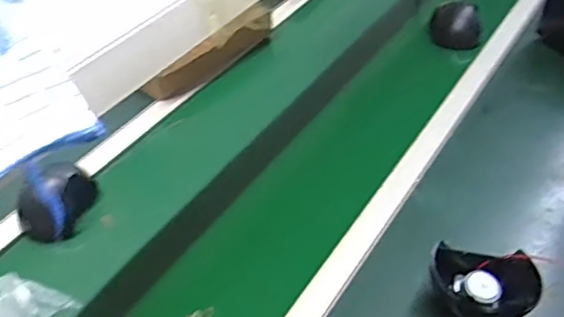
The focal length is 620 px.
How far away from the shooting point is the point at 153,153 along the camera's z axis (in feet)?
4.241

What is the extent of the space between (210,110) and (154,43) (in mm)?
927

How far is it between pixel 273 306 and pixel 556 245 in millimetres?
416

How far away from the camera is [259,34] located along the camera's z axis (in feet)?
4.197

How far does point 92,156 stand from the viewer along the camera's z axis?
1.033m

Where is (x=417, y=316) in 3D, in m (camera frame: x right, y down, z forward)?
(0.164, 0.191, 0.752)

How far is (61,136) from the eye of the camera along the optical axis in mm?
309

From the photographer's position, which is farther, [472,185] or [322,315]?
[472,185]

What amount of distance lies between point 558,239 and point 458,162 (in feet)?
0.612

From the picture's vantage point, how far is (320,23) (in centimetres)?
147.7

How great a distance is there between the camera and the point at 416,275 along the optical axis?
0.808 meters

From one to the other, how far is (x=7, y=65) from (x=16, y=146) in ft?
0.151

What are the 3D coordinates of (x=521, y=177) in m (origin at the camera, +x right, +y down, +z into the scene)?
(0.390, 0.030, 1.013)

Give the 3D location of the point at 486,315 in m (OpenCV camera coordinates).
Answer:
(0.245, 0.188, 0.744)

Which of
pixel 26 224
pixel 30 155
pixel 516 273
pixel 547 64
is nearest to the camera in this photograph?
pixel 30 155

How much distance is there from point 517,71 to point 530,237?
0.394 m

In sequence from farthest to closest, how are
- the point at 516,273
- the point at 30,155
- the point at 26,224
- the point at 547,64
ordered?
1. the point at 547,64
2. the point at 26,224
3. the point at 516,273
4. the point at 30,155

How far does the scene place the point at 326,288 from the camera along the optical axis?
818mm

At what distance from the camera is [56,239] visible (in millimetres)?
905

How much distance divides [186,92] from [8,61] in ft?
2.793

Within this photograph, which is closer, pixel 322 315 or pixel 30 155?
pixel 30 155

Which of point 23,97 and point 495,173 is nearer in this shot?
point 23,97

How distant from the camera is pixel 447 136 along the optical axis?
3.279ft
